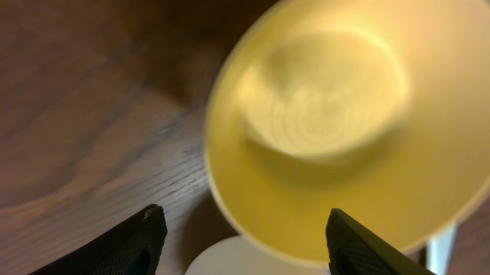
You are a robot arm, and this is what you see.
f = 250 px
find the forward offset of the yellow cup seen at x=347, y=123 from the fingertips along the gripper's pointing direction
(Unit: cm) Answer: 5.8
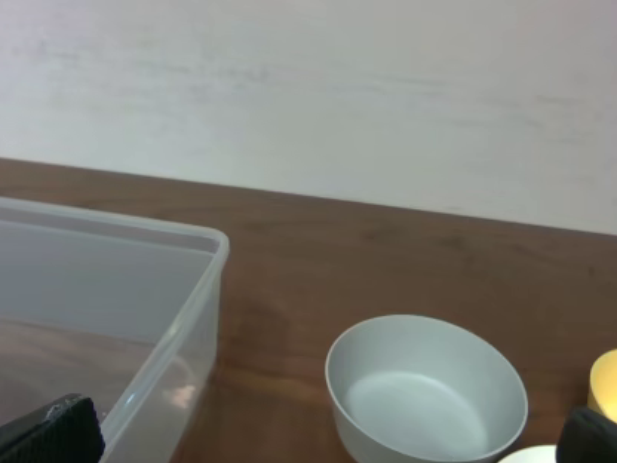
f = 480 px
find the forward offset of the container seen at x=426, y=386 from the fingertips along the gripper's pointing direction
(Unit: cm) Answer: 20.5
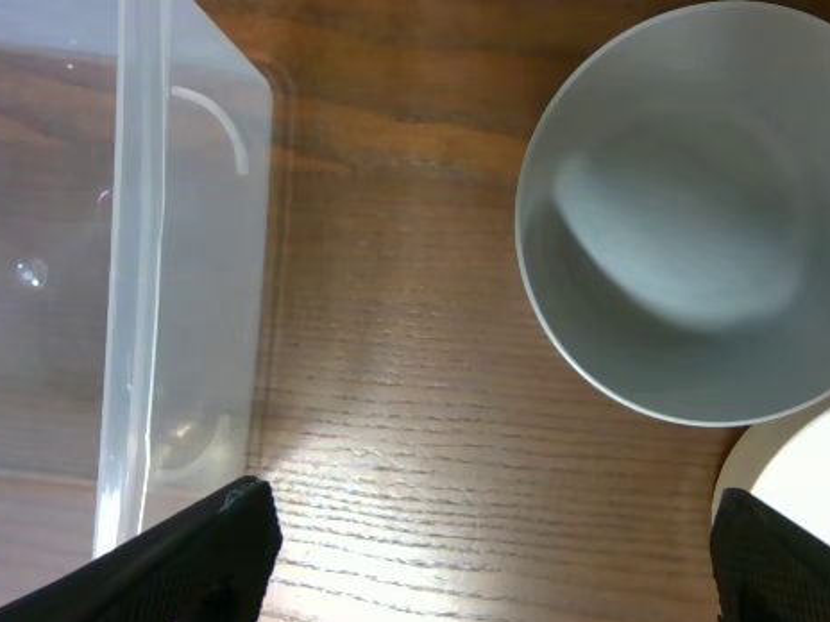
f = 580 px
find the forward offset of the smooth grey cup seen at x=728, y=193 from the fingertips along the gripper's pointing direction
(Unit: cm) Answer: 13.8
